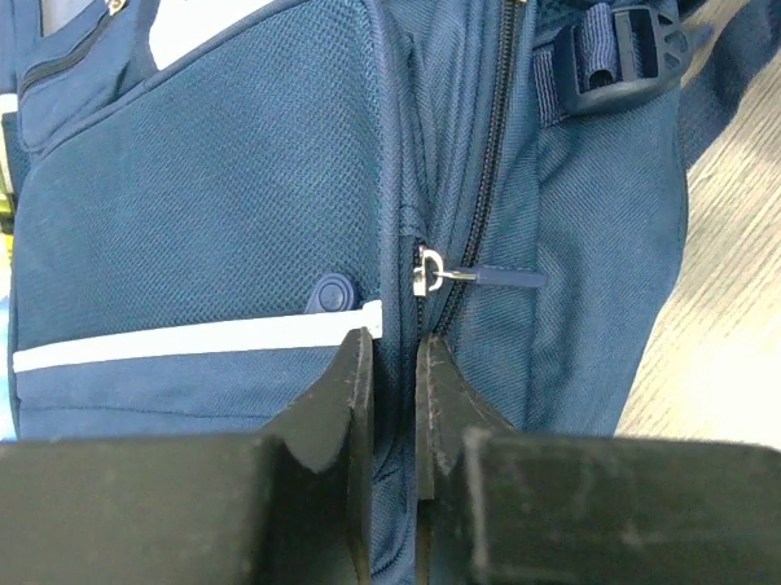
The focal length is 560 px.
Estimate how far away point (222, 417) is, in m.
0.178
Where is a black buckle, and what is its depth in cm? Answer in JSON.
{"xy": [646, 31], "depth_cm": 17.2}
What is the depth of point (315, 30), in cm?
16.6
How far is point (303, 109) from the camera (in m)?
0.167
